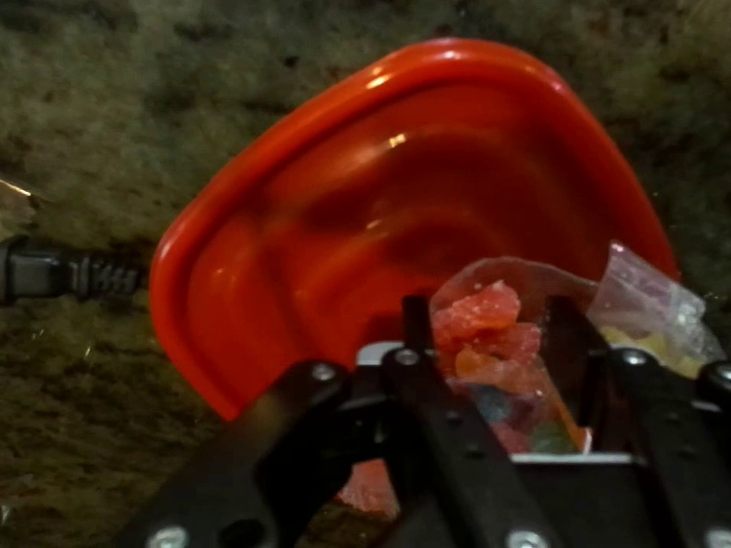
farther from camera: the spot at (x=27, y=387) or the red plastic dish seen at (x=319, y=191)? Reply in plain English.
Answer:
Between the red plastic dish seen at (x=319, y=191) and the spot at (x=27, y=387), the one that lies farther from the camera is the spot at (x=27, y=387).
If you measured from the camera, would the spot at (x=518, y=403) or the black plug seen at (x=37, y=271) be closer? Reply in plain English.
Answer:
Checking the spot at (x=518, y=403) against the black plug seen at (x=37, y=271), the one with less depth is the black plug seen at (x=37, y=271).
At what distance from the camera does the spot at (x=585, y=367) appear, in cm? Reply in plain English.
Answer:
From where the picture was taken, the spot at (x=585, y=367) is about 13.3 cm away.
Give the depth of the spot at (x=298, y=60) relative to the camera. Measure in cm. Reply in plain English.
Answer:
Looking through the camera, the spot at (x=298, y=60) is about 15.6 cm away.
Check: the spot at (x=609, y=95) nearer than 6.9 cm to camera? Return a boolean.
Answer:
False
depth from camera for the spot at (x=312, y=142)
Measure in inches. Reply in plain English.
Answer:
The distance between the lens and the spot at (x=312, y=142) is 6.1 in.
